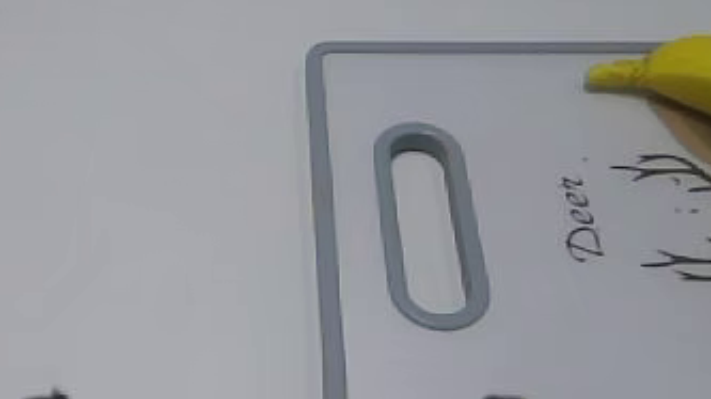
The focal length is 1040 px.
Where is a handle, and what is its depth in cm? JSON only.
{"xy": [425, 139], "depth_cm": 47.1}
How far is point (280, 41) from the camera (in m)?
0.525
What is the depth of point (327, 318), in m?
0.407
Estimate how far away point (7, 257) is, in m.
0.436
